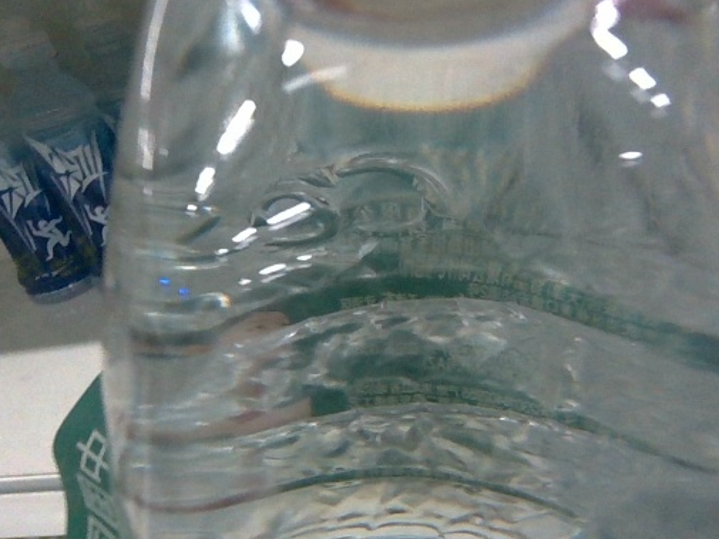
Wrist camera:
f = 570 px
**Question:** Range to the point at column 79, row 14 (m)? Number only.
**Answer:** 0.490

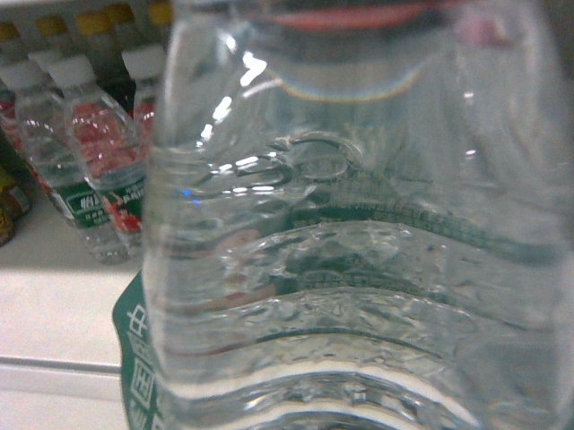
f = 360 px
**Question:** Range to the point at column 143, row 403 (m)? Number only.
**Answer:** 0.137

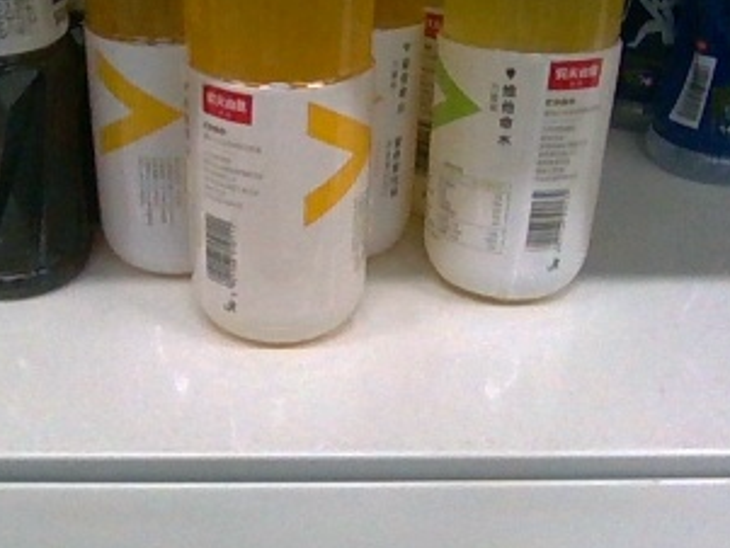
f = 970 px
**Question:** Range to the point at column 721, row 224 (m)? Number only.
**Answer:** 0.469

